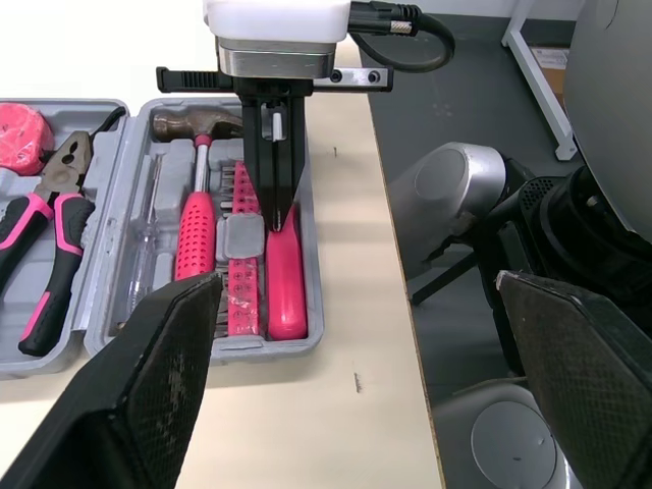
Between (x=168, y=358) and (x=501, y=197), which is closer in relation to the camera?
(x=168, y=358)

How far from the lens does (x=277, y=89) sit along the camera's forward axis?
18.9 centimetres

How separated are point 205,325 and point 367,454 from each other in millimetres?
147

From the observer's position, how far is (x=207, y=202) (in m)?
0.247

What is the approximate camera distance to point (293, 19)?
12.1 cm

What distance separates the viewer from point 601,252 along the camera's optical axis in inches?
11.16

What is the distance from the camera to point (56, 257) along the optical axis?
0.219 m

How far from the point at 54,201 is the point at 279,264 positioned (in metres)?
0.144

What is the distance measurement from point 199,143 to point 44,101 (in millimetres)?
118

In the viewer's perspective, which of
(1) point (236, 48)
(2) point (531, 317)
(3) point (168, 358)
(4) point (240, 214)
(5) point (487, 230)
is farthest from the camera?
(5) point (487, 230)

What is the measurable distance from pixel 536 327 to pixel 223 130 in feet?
0.834

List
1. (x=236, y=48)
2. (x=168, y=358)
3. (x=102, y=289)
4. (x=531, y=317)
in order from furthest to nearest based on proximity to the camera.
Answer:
(x=102, y=289), (x=236, y=48), (x=531, y=317), (x=168, y=358)

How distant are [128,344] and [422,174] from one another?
0.384m

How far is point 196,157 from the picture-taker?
0.885 ft

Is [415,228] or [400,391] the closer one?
[400,391]

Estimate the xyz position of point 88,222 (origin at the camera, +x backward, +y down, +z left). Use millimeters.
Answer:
(-232, -15, 142)

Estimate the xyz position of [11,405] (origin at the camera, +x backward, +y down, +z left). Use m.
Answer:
(-0.194, 0.077, 0.157)

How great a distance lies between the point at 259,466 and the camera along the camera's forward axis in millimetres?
190

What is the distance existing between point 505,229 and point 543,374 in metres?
0.294

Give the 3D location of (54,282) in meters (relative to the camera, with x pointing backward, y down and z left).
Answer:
(-0.209, 0.018, 0.146)

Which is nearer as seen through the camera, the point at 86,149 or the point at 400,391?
the point at 400,391

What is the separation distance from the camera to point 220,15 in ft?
0.390

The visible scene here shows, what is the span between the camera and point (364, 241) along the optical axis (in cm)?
26.4
